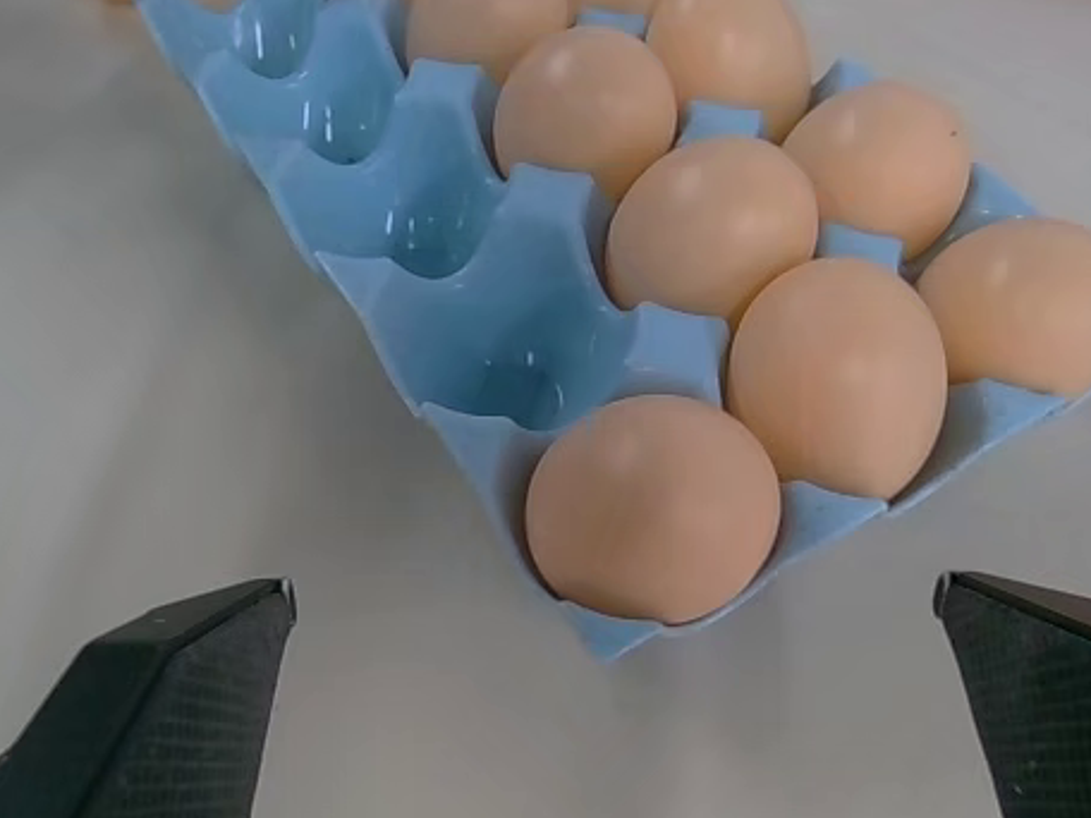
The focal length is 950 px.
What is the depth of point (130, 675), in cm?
7.0
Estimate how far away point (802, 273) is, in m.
0.168
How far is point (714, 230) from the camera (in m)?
0.175
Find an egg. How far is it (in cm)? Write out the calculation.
Position in the image: (651, 517)
Edges: (530, 492), (779, 523)
Apparent size = sqrt((779 - 530)^2 + (523 - 492)^2) = 251 px
Physical size ≈ 4.0 cm
Depth = focal length * physical size / apparent size = 950 * 4.0 / 251 = 15.1 cm
